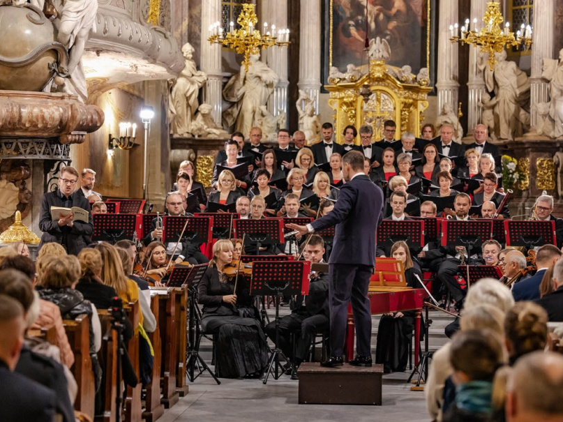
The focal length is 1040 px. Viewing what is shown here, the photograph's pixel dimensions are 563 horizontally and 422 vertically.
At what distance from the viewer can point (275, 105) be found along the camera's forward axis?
70.4 ft

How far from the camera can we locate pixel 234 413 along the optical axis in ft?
27.0

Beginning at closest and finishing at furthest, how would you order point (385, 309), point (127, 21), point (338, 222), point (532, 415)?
1. point (532, 415)
2. point (338, 222)
3. point (385, 309)
4. point (127, 21)

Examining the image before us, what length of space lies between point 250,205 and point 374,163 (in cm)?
406

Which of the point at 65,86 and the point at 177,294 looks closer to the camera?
the point at 177,294

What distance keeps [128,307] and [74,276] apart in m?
0.92

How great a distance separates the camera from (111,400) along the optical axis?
21.4 feet

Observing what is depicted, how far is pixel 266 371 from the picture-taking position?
34.3 feet

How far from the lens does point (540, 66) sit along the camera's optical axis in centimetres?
2088

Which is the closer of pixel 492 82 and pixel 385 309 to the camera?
pixel 385 309

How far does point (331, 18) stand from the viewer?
2251cm

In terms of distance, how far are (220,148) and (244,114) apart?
0.98m

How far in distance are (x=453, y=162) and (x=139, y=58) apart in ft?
17.1

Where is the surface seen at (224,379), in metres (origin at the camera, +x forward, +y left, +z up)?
(10.08, 0.56, -1.64)

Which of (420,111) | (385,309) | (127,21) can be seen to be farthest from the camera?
(420,111)

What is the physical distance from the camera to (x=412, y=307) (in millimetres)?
10147

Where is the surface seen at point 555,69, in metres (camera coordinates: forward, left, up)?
(20.52, -5.44, 2.81)

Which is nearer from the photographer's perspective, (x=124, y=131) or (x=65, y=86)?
(x=65, y=86)

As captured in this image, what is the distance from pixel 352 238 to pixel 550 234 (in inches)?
164

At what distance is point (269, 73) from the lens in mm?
21206

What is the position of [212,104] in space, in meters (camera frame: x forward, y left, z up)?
(20.93, 1.39, 2.16)

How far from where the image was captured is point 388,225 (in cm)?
1202

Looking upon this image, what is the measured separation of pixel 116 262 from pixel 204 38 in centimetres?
1461
